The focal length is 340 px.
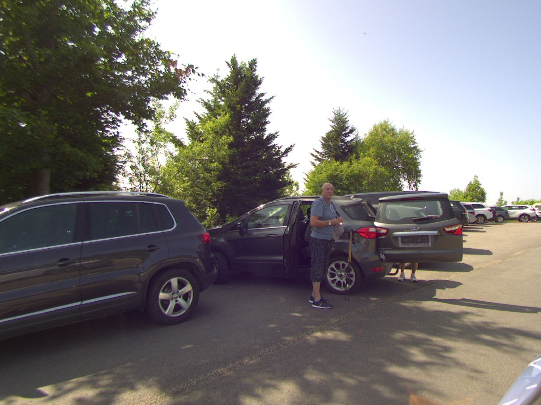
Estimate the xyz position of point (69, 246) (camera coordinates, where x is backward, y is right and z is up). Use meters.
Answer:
(-3.54, -2.12, -0.45)

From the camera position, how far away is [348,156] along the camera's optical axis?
28304mm

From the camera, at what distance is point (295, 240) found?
5.14m

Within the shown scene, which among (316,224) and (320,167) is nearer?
(316,224)

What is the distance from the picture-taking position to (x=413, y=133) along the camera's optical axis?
2907 cm

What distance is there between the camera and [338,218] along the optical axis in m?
4.78

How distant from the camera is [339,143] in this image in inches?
1173

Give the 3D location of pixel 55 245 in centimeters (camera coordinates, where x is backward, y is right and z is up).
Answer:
(-352, -224, -43)

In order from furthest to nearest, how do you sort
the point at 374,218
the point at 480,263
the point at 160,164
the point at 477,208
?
the point at 477,208 > the point at 160,164 > the point at 480,263 > the point at 374,218

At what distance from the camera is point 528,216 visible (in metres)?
31.4

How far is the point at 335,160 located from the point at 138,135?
21.8m

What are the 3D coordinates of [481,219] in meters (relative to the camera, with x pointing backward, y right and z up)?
(-25.61, 16.14, -1.26)

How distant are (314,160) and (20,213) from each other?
2787cm

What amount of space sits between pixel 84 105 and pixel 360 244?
5.81 m

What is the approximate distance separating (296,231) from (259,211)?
5.01 feet

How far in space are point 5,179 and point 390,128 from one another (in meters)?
29.6

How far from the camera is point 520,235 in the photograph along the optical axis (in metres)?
15.6

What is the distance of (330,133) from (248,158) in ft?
43.6

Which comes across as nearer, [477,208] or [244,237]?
[244,237]

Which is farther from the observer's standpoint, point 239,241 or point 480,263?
point 480,263

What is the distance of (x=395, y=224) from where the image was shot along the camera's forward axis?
5.34 metres

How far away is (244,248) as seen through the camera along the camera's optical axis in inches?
249

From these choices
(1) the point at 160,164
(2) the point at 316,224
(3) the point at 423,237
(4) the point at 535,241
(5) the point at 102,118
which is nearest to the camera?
(2) the point at 316,224
